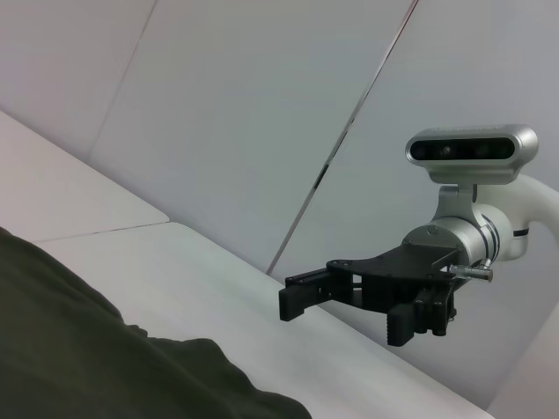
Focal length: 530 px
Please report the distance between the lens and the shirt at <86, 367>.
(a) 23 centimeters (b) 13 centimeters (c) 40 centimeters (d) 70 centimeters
(c) 40 centimeters
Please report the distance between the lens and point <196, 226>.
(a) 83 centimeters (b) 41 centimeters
(a) 83 centimeters
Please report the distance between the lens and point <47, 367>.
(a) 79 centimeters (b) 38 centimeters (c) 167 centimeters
(b) 38 centimeters
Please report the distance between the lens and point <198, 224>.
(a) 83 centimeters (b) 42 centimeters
(a) 83 centimeters
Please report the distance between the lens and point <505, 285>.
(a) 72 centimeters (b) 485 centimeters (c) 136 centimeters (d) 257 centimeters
(a) 72 centimeters
